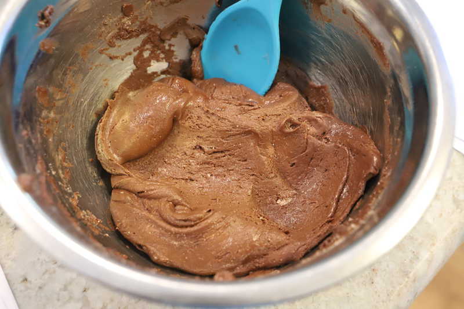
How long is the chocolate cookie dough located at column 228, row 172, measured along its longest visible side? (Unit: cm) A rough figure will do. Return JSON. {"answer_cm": 16}
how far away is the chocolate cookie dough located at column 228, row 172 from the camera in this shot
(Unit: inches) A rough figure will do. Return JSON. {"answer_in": 11}
